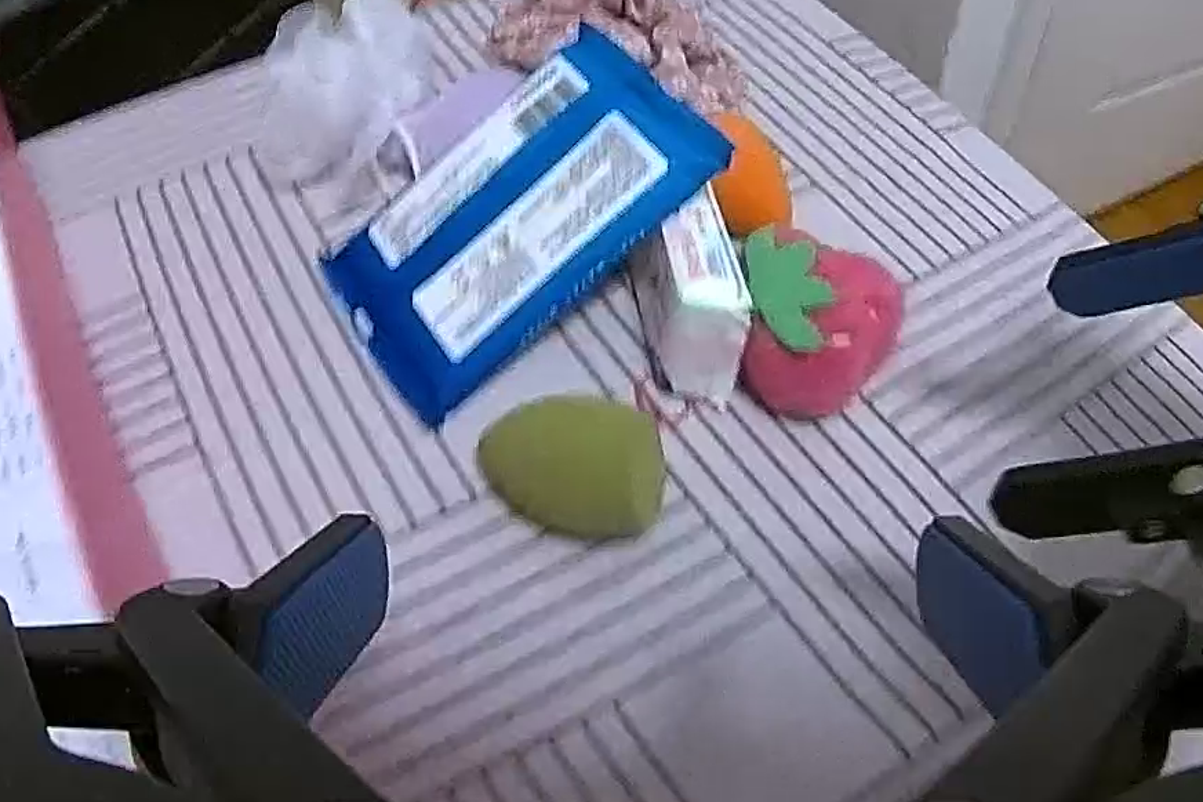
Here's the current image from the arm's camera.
Operator: With a dark bar growing down from the image's top, would the red strawberry plush at (828, 325) stay uncovered longer than the green sponge at (573, 470)?
Options: yes | no
Robot: no
Operator: Poking the red strawberry plush at (828, 325) so it moves away from the image's vertical centre line: right or left side?
Options: left | right
Robot: left
Operator: If a laser pointer's dot moved from the blue wipes pack at (524, 235) to the red strawberry plush at (828, 325) on a screen displaying this picture, would it travel left or right?
Options: right | left
Robot: right
